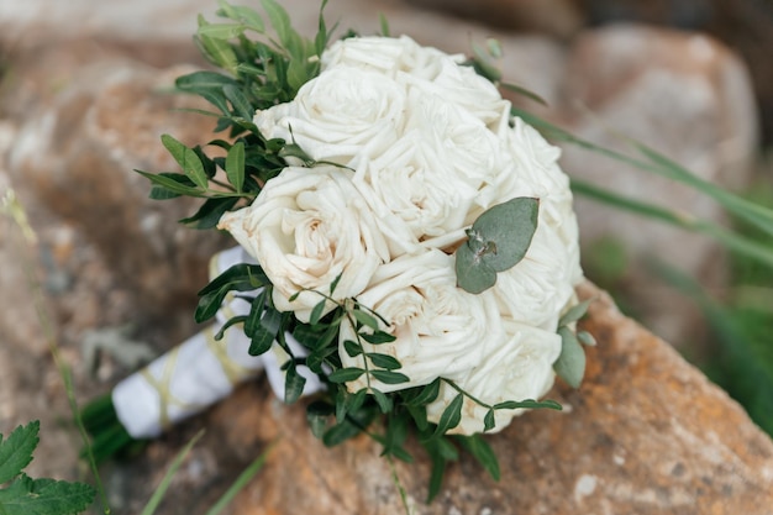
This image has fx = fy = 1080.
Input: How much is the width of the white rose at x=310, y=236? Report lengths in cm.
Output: 6.4 cm
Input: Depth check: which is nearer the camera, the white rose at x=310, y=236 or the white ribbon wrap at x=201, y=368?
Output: The white rose
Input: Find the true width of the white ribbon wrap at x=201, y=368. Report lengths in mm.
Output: 41 mm
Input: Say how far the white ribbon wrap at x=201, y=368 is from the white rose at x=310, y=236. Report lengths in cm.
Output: 22.1 cm
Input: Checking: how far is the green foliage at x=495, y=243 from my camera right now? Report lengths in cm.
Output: 47.6 cm
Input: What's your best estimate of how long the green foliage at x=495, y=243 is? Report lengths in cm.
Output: 5.0 cm
